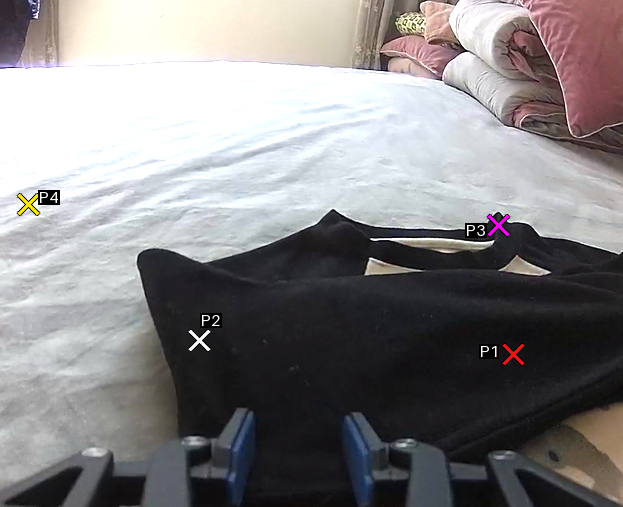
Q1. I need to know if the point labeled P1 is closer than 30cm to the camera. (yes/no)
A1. yes

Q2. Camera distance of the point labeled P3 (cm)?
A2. 34.8cm

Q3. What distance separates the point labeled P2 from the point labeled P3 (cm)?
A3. 26.4cm

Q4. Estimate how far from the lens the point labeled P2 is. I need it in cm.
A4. 18.4cm

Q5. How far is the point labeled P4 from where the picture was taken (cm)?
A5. 33.3cm

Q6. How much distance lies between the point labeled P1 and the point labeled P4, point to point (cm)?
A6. 37.2cm

